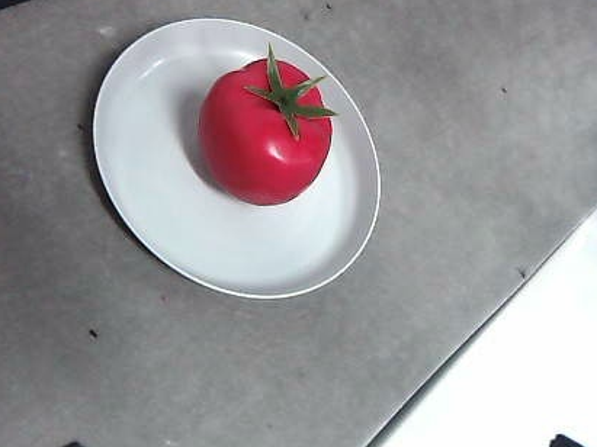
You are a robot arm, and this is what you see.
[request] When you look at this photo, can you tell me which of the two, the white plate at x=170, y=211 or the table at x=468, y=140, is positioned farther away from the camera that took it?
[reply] the table
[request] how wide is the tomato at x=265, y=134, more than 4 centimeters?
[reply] yes
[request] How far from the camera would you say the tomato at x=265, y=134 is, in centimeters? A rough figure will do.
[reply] around 36 centimeters
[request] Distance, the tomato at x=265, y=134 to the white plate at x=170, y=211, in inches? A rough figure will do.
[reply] around 3 inches
